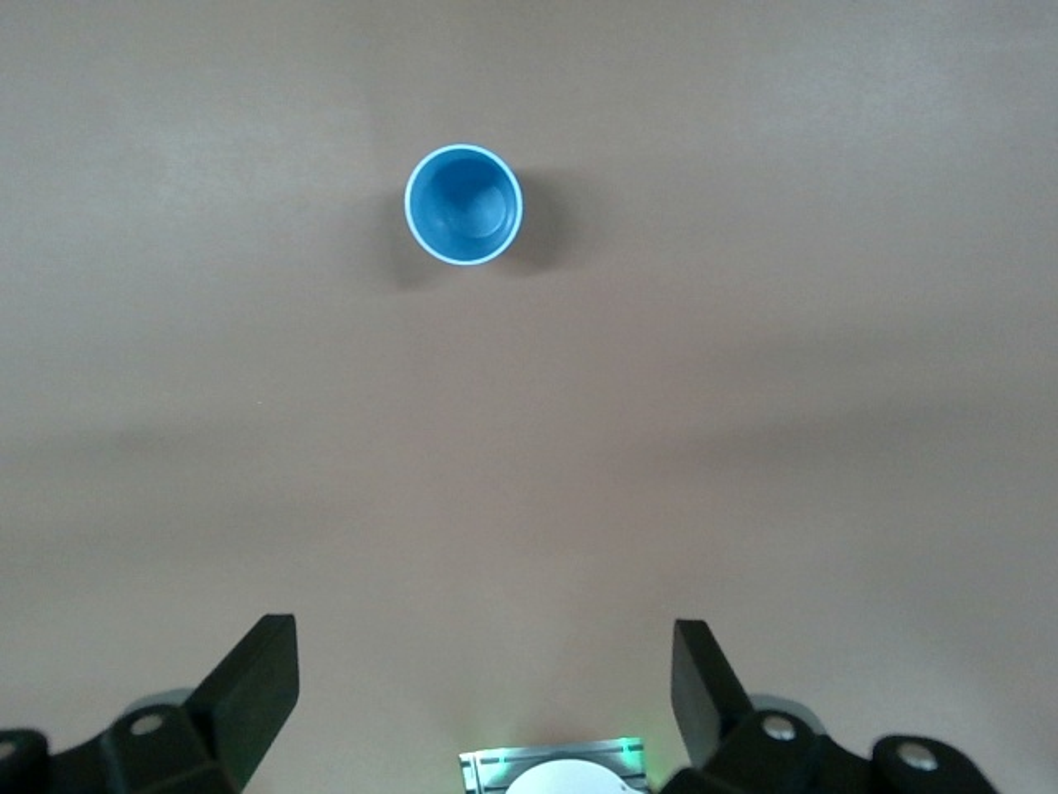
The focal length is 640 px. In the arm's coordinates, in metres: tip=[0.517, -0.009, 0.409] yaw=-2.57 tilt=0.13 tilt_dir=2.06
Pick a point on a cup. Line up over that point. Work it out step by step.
Cup: at (465, 194)
Going straight down, the gripper lands at: (521, 353)
Gap right in the picture ≈ -0.044 m
Gap up in the picture ≈ 0.134 m
Picture right, in the arm's axes = (cos(yaw), sin(yaw)) = (cos(-2.57), sin(-2.57)) = (-0.841, -0.541)
Picture up, in the arm's axes = (-sin(yaw), cos(yaw)) = (0.541, -0.841)
Move = gap right * picture right + gap up * picture up = -0.044 * (-0.841, -0.541) + 0.134 * (0.541, -0.841) = (0.109, -0.089) m
New position = tip + move = (0.517, -0.009) + (0.109, -0.089) = (0.626, -0.098) m
Distance to move = sqrt(0.109^2 + (-0.089)^2) = 0.141 m
Already lined up (within 0.02 m)? 0.141 >= 0.02, so no
